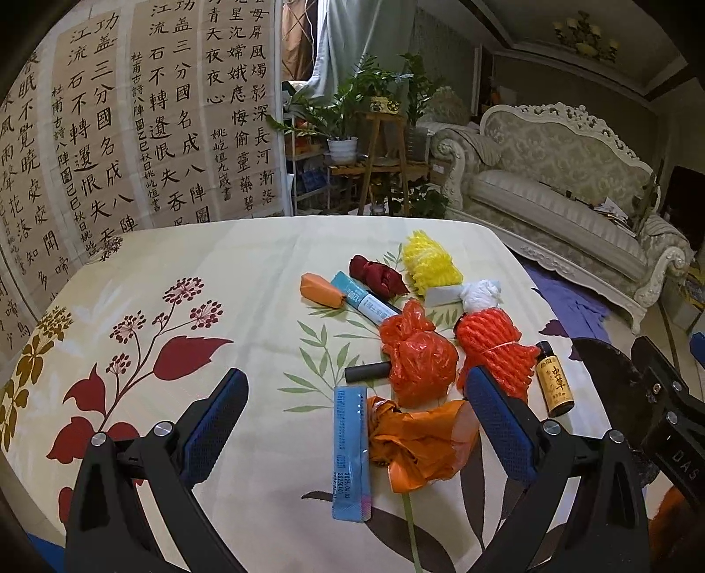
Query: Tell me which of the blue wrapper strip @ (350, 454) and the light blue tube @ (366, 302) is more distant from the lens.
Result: the light blue tube
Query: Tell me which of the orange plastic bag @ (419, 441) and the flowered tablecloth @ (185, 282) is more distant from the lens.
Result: the flowered tablecloth
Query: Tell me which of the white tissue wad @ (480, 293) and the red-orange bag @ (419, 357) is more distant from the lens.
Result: the white tissue wad
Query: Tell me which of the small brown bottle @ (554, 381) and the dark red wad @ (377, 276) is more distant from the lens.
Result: the dark red wad
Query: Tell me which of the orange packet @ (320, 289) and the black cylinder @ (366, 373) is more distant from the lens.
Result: the orange packet
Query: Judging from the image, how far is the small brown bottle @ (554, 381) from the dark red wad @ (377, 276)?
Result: 7.7 inches
